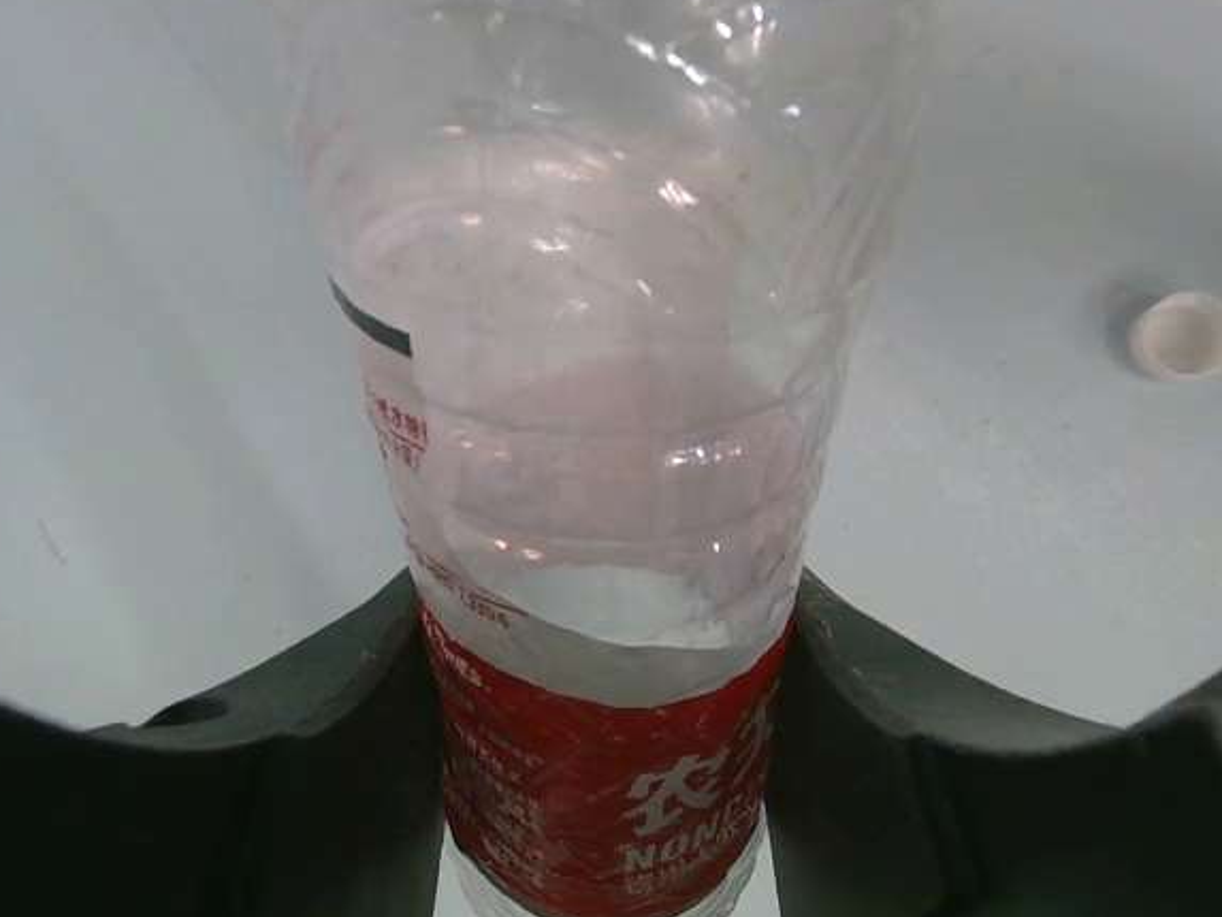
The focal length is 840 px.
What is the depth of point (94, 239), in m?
0.40
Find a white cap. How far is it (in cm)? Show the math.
Location: (1191, 338)
Edges: (1183, 292), (1189, 378)
Apparent size = sqrt((1189 - 1183)**2 + (378 - 292)**2) = 86 px
True size ~ 3.1 cm
Distance = focal length * true size / apparent size = 840 * 3.1 / 86 = 30.3 cm
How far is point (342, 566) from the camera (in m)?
0.36
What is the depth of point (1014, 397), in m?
0.31
